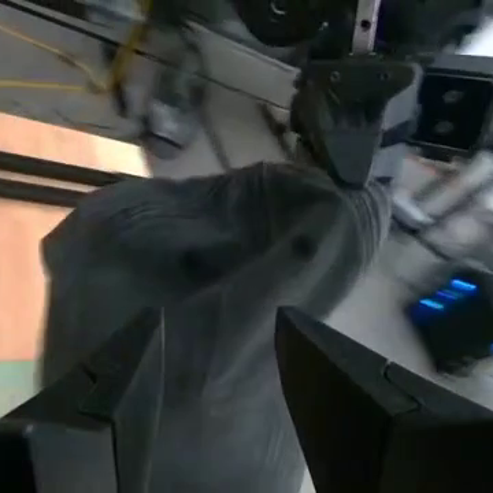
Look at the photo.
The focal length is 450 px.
Input: To point the jaws dead-on at the grey hat near x=338, y=192, how much should they move horizontally and vertically in the gripper's own frame? Use metres. Digits only. Count right and down as positive.
Output: 0.058, -0.009
